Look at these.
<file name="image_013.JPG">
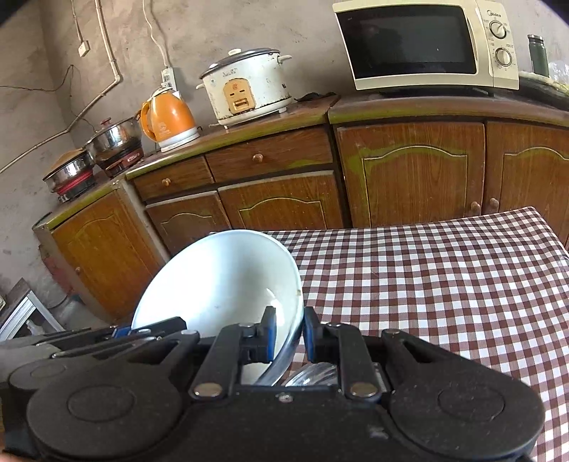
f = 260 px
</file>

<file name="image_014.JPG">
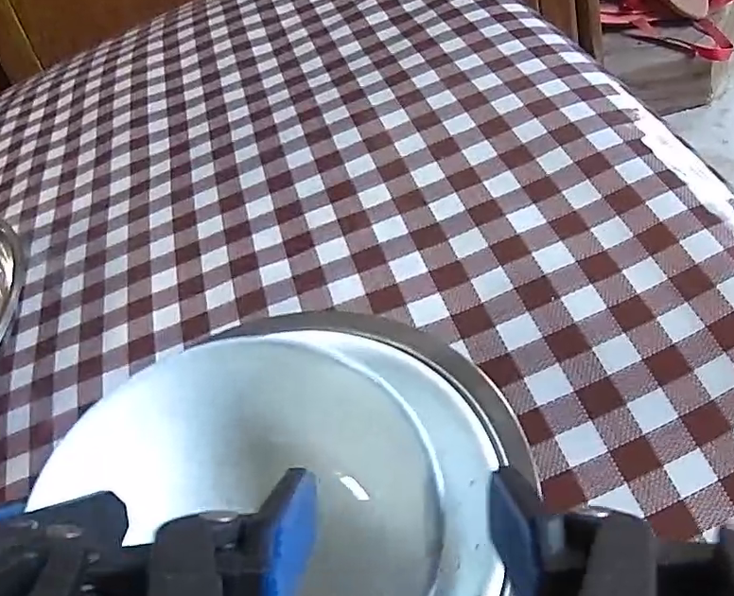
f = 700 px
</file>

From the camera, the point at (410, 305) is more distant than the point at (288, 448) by 140 millimetres.
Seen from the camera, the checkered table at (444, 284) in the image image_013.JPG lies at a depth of 392 millimetres.
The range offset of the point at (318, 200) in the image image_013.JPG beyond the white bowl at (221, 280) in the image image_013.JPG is 541 millimetres.
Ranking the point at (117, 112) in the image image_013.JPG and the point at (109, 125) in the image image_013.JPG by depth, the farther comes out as the point at (117, 112) in the image image_013.JPG.
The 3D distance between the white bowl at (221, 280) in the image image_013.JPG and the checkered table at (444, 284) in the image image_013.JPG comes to 379 millimetres.
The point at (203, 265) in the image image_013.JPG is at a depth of 189 millimetres.
